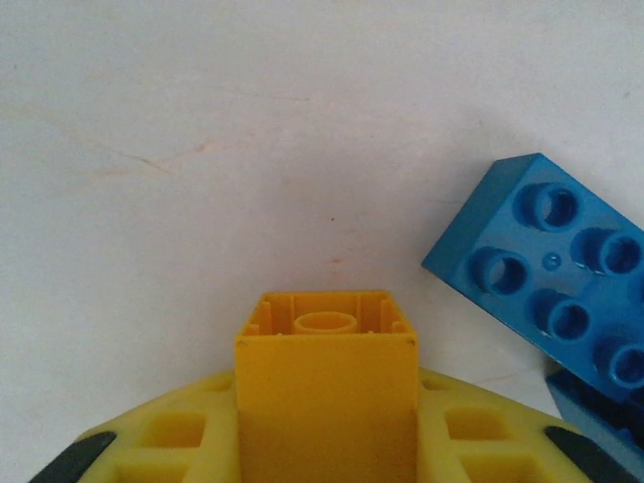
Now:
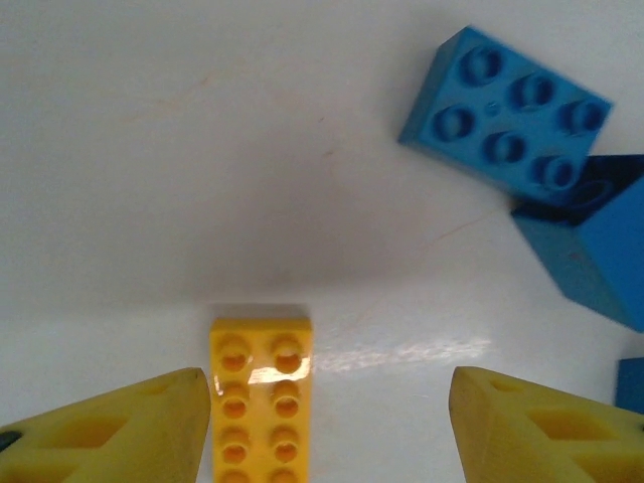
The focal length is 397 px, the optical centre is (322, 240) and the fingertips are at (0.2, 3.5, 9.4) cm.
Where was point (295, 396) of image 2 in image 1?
out of view
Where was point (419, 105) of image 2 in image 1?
[456, 229]
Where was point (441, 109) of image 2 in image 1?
[484, 246]
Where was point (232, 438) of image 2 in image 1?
out of view
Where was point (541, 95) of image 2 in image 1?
[621, 260]
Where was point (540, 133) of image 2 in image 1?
[610, 306]
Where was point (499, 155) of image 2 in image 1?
[551, 325]
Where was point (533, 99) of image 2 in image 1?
[610, 263]
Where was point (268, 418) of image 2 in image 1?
out of view
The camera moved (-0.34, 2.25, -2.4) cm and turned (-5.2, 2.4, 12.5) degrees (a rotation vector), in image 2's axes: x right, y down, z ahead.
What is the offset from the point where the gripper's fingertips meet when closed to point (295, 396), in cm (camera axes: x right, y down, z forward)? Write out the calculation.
Same point in image 1: out of view, so can't triangulate
Depth ≈ 12.3 cm
Right of the camera = (x − centre x) × depth ÷ focal length = (295 − 322) × 12.3 ÷ 397 = -0.8 cm
Down from the camera = (y − centre y) × depth ÷ focal length = (396 − 240) × 12.3 ÷ 397 = 4.8 cm
From the fingertips = (right, down, depth) − fingertips = (-0.8, 4.8, 12.3) − (0.2, 3.5, 9.4) = (-1.0, 1.3, 2.9) cm
If I closed now, would that point be between the fingertips? no
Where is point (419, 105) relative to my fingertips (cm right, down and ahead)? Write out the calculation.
Same point in image 1: (456, 229)
Lens distortion: small
With the camera's turn undone = (456, 229) rotated by (5.2, -2.4, -12.5) degrees = (430, 166)
Disparity in y = 166 − 105 = 61 px
Pixels from centre = 166 − 240 = -74 px
Depth = (focal length × move down − pixels from centre × move ahead) ÷ disparity = (397 × 2.25 − (-74) × (-2.4)) ÷ 61 = (893.25 − 177.6) ÷ 61 = 715.65 ÷ 61 = 11.7 cm
Right of the camera = (x − centre x) × depth ÷ focal length = (419 − 322) × 11.7 ÷ 397 = 2.9 cm
Down from the camera = (y − centre y) × depth ÷ focal length = (105 − 240) × 11.7 ÷ 397 = -4.0 cm
From the fingertips = (right, down, depth) − fingertips = (2.9, -4.0, 11.7) − (0.2, 3.5, 9.4) = (2.7, -7.5, 2.3) cm
If I closed now, would that point be between the fingertips? no
